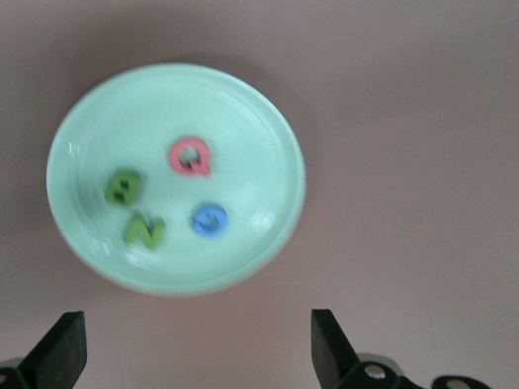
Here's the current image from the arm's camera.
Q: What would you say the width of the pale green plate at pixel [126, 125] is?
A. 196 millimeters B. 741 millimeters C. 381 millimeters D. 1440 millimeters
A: A
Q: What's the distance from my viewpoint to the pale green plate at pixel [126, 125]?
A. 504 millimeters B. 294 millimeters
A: B
